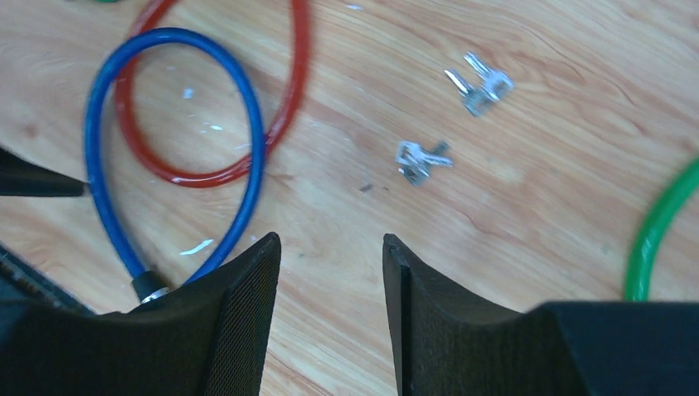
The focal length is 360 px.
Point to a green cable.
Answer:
(660, 232)

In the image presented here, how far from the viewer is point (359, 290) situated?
0.936ft

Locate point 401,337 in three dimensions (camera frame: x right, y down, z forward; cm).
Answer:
(1.5, 3.9, 9.8)

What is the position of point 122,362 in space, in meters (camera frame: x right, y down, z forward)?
(-0.031, 0.023, 0.048)

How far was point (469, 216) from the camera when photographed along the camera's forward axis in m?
0.27

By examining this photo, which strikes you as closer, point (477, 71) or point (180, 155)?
point (477, 71)

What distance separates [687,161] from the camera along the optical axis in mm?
242

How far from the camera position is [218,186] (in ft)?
1.00

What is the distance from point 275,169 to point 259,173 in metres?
0.01

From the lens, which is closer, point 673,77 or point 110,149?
point 673,77

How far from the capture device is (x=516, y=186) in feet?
0.86

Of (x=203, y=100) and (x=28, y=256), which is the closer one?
(x=203, y=100)

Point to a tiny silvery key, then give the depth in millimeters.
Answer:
(420, 157), 271 millimeters

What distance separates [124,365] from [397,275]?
0.07m

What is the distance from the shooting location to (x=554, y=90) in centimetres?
25.7

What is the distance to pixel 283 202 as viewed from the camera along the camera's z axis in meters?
0.30

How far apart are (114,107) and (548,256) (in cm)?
38.9

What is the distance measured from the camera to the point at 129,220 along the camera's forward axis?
1.059ft

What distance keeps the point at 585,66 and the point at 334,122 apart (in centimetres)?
18.8
